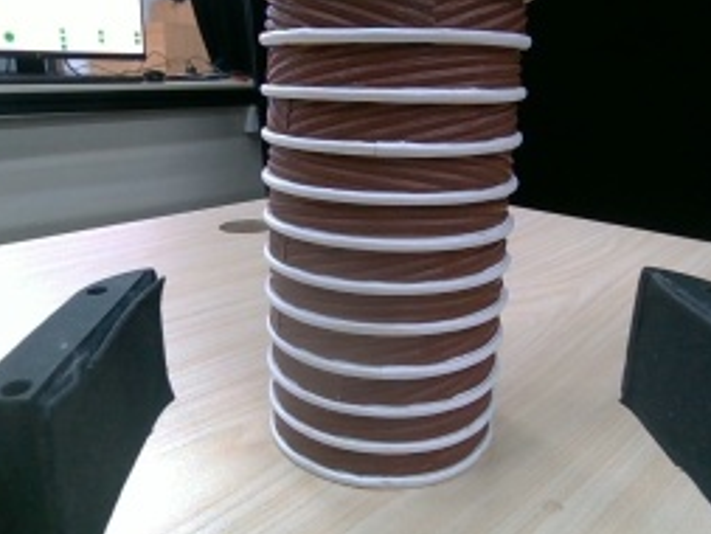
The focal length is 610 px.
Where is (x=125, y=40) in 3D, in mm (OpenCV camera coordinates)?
(-656, -643, 1704)

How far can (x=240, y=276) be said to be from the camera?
0.415 metres

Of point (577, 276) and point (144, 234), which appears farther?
point (144, 234)

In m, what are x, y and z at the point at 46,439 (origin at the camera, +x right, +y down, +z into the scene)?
(-0.033, 0.018, 0.064)

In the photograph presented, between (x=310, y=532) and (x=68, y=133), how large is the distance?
56.07 inches

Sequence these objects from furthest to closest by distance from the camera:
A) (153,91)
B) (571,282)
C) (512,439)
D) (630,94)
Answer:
(153,91), (630,94), (571,282), (512,439)

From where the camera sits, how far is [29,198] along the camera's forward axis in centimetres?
136.4

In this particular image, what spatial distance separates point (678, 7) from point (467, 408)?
717 millimetres

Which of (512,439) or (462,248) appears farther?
(512,439)

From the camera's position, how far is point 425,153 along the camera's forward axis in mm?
172

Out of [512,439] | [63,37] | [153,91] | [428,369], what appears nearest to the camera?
[428,369]

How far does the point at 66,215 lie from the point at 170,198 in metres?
0.271

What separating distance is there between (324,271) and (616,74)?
730mm

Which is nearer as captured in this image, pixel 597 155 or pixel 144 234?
pixel 144 234

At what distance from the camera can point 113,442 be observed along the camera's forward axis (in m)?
0.081

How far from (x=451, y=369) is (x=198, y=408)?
0.374 ft

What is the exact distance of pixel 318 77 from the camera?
0.570 ft

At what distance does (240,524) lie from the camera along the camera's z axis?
19.0cm

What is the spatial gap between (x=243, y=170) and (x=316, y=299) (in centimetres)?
160.8

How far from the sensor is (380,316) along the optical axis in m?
0.189

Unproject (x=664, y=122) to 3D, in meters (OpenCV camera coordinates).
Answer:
(0.380, -0.178, 0.760)

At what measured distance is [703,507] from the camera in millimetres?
202

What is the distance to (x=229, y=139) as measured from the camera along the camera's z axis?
1.689 metres
